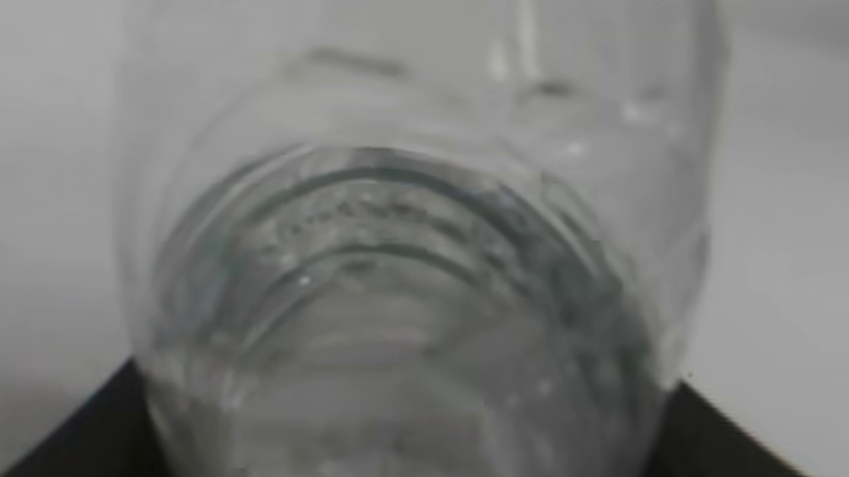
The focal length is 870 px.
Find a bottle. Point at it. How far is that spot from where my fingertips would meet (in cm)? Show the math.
Where the fingertips would meet: pixel (391, 366), depth ~ 12.0 cm
Bottle: pixel (424, 64), depth ~ 29.7 cm
Ahead = object depth - fingertip depth = 29.7 - 12.0 = 17.7 cm
Right of the fingertips ~ 1.4 cm
Down from the fingertips ~ -5.5 cm
Distance = sqrt(ahead**2 + right**2 + down**2) = sqrt(17.7**2 + 1.4**2 + (-5.5)**2) = 18.6 cm
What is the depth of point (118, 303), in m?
0.207
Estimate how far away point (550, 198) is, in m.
0.247
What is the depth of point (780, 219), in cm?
24.6
